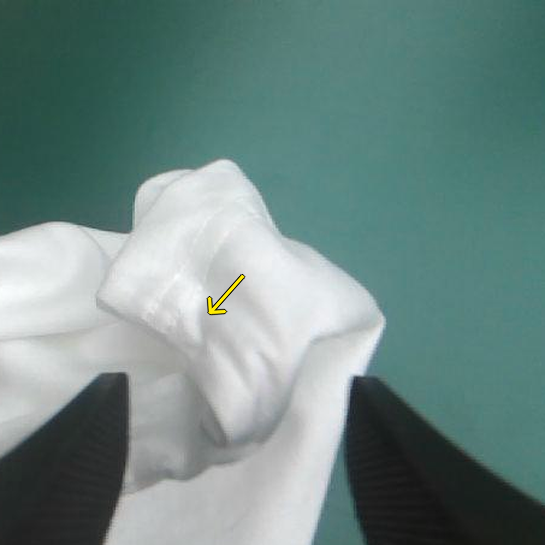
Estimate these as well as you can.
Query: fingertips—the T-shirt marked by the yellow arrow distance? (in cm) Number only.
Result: 2.7
